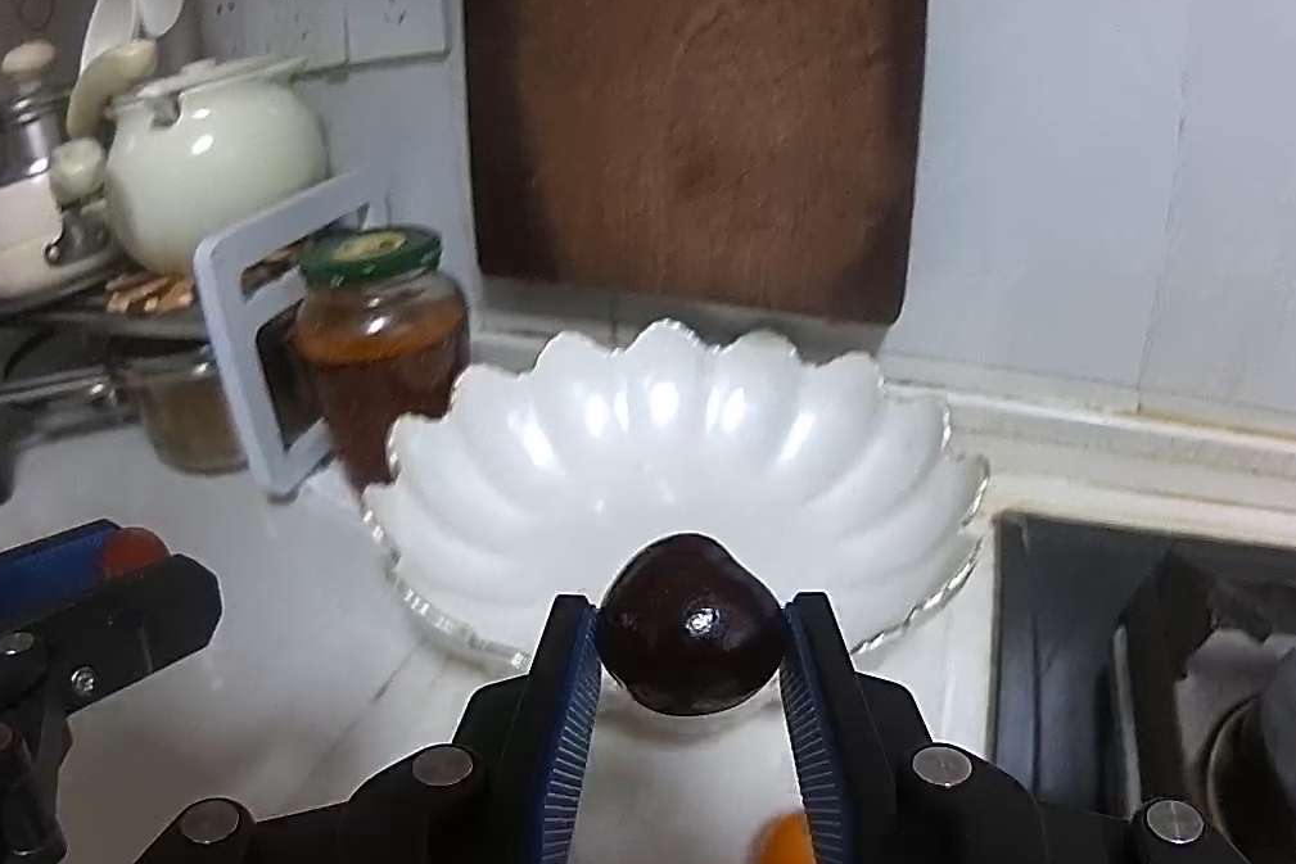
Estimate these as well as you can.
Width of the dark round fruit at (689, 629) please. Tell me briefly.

Width-wise, the dark round fruit at (689, 629) comes in at 1.1 inches.

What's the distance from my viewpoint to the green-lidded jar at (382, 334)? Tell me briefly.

The depth of the green-lidded jar at (382, 334) is 15.6 inches.

